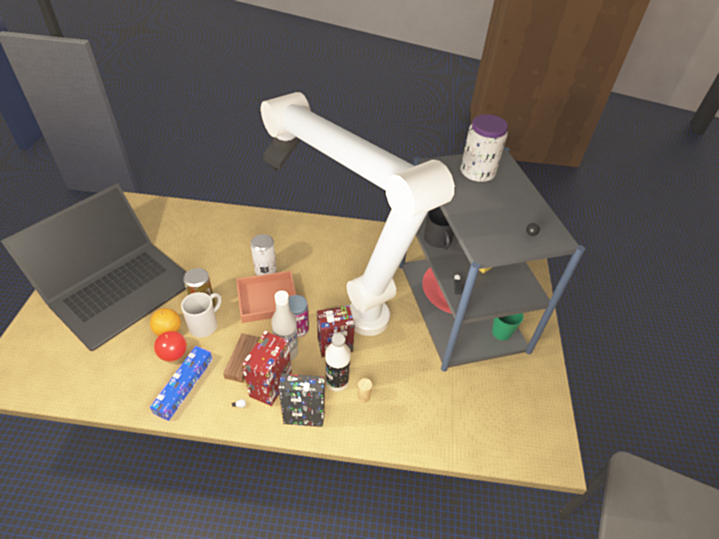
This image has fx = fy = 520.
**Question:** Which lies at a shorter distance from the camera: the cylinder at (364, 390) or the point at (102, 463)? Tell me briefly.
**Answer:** The cylinder at (364, 390), I think.

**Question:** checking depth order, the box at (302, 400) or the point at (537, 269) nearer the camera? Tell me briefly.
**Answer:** Should be the box at (302, 400).

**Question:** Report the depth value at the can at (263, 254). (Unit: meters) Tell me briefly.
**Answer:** It's about 1.49 meters away.

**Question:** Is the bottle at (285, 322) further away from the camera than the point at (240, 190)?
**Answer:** nope

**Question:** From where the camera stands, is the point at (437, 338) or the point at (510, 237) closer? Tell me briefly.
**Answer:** The point at (510, 237) sits closer.

